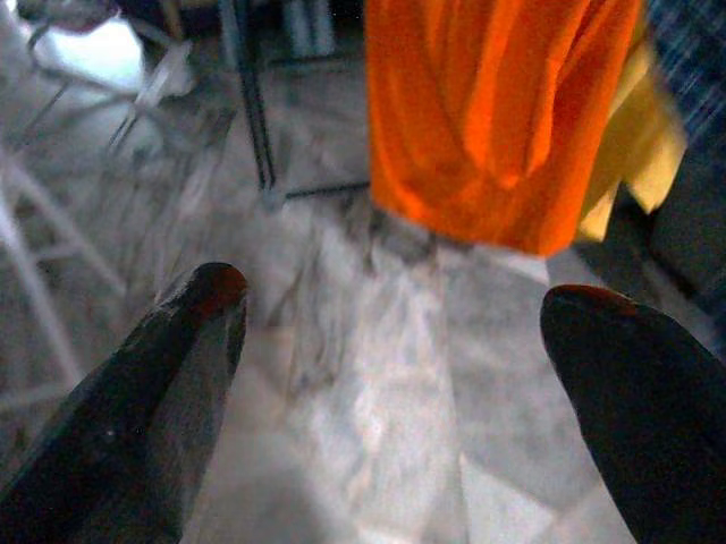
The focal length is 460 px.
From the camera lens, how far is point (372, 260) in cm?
98.2

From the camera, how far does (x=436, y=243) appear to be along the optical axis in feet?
3.35

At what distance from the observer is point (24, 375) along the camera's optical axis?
800mm

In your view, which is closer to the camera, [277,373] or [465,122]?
[465,122]

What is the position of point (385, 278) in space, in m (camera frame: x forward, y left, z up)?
(0.951, -0.038, -0.016)

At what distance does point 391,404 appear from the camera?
0.78 meters

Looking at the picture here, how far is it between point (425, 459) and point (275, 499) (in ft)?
0.78

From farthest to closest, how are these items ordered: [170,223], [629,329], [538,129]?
[170,223]
[538,129]
[629,329]

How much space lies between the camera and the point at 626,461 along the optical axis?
0.07 meters

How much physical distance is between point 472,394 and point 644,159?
451 millimetres

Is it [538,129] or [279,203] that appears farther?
[279,203]

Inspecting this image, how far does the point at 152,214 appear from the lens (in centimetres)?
106.8

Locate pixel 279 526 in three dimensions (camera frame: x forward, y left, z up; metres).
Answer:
(0.658, 0.126, -0.371)

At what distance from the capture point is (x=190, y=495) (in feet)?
0.24

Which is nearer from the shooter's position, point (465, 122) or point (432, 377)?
point (465, 122)

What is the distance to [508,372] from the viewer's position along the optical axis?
0.82 meters

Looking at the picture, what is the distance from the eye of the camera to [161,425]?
60 millimetres

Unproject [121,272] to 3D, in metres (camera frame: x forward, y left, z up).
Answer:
(0.950, 0.510, -0.005)

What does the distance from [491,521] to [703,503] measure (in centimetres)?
71.4

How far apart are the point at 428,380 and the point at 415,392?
0.03m

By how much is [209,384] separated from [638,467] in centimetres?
6.9

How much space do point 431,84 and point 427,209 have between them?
209mm

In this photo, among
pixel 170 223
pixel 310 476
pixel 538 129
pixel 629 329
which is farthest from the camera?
pixel 170 223
